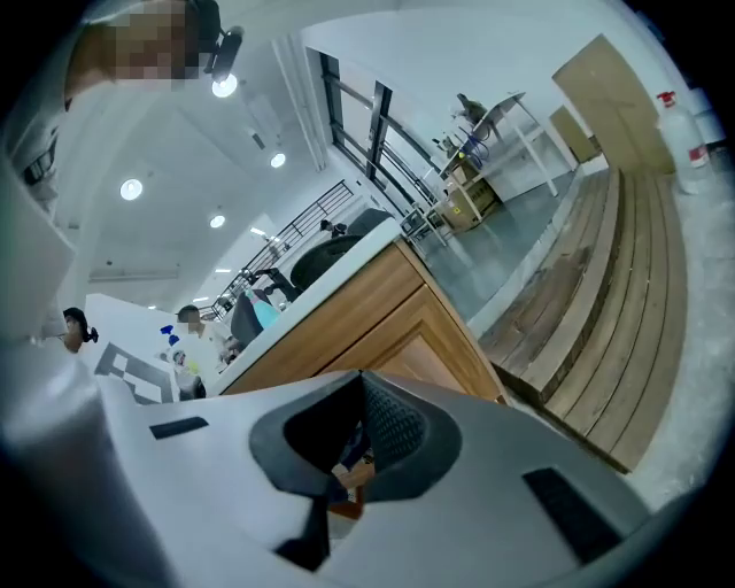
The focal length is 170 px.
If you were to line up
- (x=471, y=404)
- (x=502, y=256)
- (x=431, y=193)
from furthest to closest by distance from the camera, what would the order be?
(x=431, y=193), (x=502, y=256), (x=471, y=404)

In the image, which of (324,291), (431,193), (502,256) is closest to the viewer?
(324,291)

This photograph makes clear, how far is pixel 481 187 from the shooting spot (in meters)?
1.69

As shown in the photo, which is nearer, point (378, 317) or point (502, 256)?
point (378, 317)

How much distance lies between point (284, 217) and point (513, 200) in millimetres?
5950

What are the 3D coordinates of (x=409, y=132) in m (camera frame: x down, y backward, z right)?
(-2.867, -2.497, 0.821)

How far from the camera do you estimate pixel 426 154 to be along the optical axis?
2603mm

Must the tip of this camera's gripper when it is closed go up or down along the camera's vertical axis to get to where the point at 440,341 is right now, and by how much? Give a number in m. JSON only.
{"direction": "down", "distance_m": 0.027}

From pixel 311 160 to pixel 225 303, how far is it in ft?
19.51

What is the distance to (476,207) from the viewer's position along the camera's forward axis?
1.70 meters

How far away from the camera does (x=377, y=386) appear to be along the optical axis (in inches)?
3.38

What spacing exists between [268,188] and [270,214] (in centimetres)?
85.0

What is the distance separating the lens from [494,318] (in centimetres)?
65.9

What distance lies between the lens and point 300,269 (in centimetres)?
82.8

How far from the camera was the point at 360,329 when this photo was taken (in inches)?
9.39

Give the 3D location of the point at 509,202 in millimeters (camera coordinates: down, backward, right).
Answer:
(-944, -1459, 1579)

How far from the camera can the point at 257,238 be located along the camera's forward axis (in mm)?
5236

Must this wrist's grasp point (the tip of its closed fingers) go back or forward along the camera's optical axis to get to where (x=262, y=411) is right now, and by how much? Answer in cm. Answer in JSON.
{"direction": "back", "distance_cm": 5.0}

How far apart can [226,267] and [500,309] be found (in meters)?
7.10

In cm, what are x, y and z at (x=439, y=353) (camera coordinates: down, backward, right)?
(10.0, -24.9, 11.6)

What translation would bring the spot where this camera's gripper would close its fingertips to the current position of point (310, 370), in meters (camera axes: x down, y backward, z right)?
(0.069, -0.134, -0.074)

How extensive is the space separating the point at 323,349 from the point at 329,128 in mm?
6257

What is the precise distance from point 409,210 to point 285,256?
415.1 cm

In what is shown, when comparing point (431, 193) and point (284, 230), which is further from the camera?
point (284, 230)

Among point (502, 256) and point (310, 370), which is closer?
point (310, 370)

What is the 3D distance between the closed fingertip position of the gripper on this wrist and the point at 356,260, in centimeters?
14.9

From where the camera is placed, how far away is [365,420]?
9.3 centimetres
